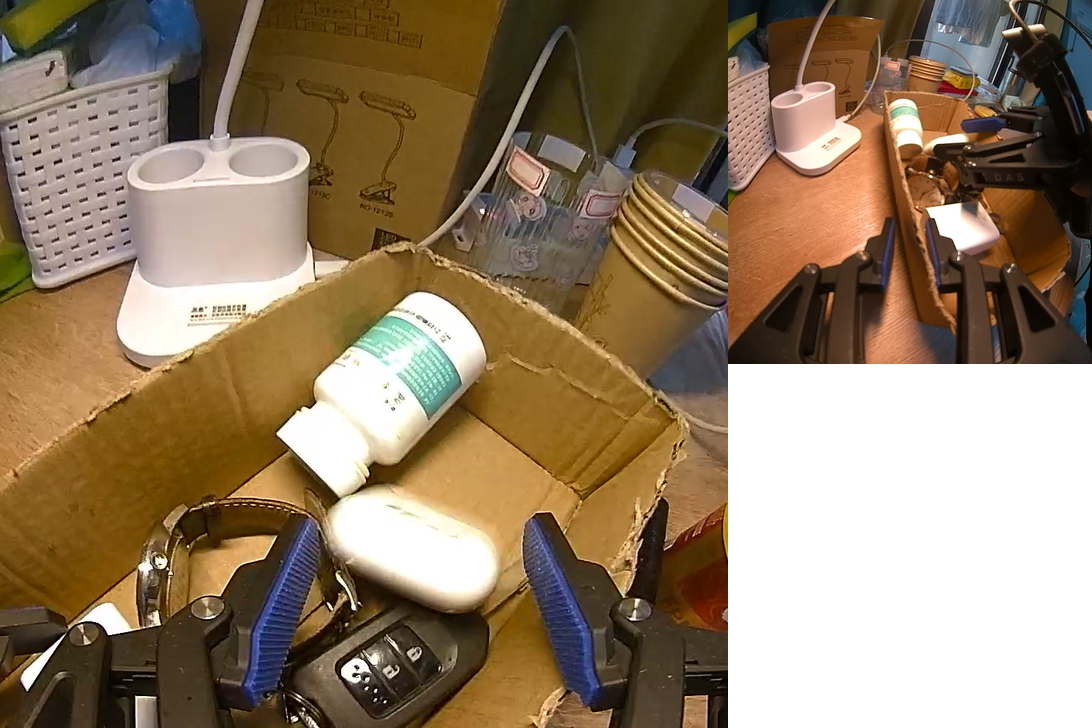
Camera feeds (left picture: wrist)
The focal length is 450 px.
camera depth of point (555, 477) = 17.8cm
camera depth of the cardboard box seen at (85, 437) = 10.3cm
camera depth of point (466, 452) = 18.4cm
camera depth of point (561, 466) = 17.3cm
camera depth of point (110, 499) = 11.7cm
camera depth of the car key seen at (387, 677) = 10.8cm
